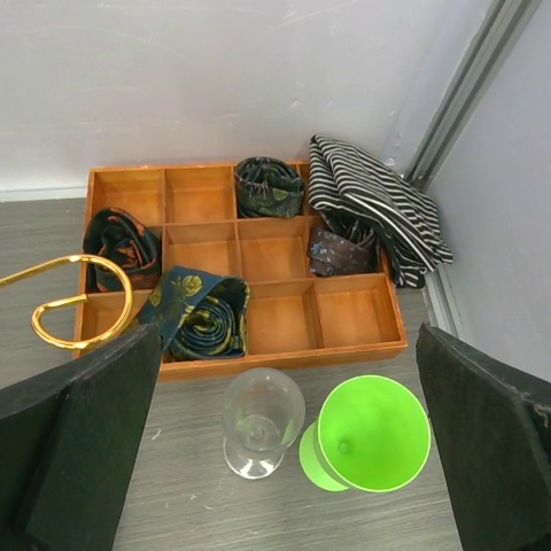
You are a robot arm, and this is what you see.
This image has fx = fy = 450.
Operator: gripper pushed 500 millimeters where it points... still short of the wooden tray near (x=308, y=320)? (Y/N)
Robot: N
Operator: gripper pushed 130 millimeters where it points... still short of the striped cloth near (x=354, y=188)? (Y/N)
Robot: Y
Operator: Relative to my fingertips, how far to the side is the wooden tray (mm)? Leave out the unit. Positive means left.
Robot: -19
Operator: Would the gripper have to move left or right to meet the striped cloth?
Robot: right
